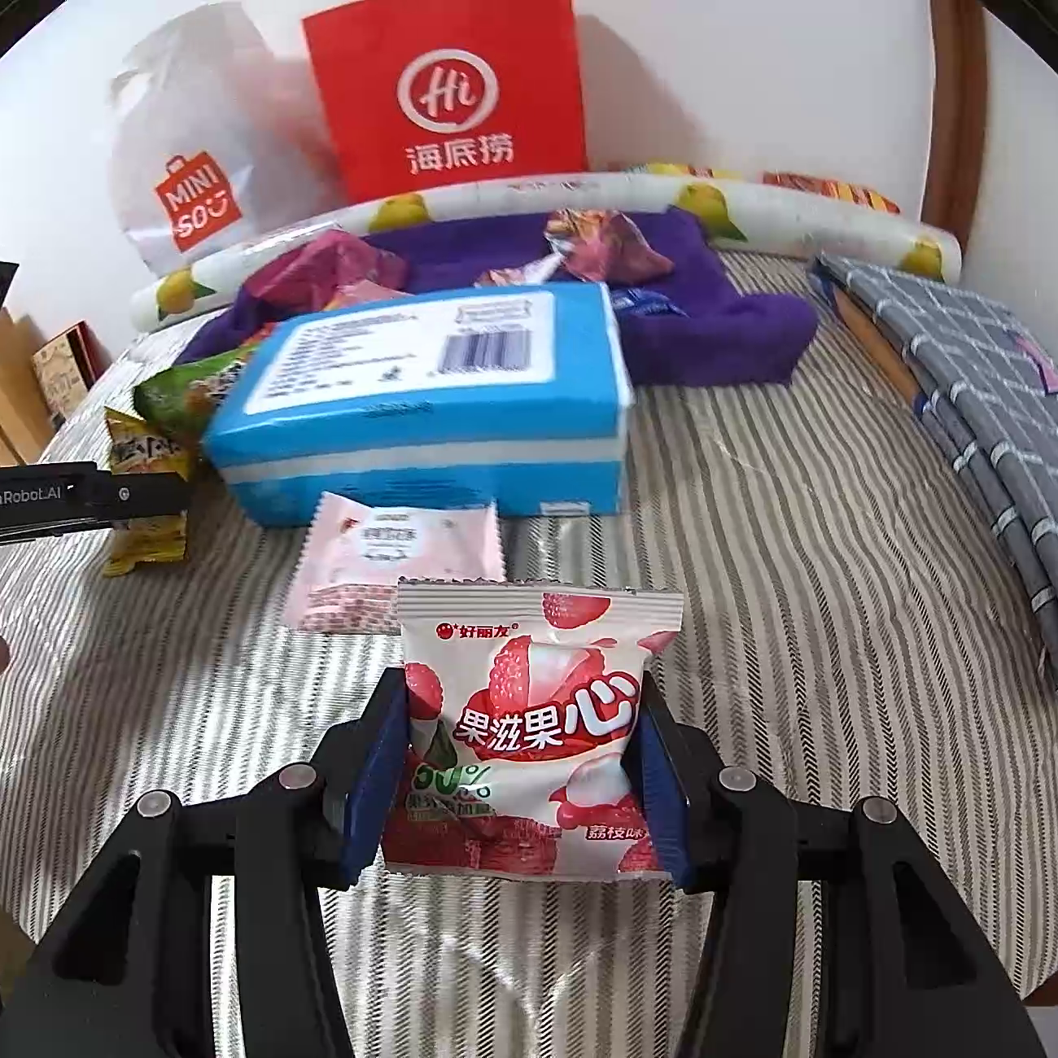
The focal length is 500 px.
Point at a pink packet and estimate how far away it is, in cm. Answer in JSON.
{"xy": [393, 561], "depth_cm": 16.2}
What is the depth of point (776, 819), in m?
0.06
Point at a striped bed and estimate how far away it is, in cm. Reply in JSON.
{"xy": [792, 570], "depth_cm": 16.5}
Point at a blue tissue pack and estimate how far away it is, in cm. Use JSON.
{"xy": [426, 406], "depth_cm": 15.0}
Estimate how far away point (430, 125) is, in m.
0.31
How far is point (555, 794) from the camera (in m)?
0.10
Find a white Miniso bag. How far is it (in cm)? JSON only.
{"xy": [198, 194], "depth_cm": 31.7}
